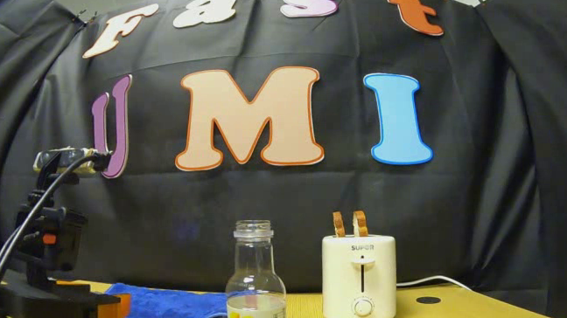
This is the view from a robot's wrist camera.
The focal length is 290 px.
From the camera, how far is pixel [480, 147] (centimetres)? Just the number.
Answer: 66.4
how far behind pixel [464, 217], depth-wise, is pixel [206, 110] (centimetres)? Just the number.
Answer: 13.9
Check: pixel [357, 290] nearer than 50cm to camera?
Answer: Yes.
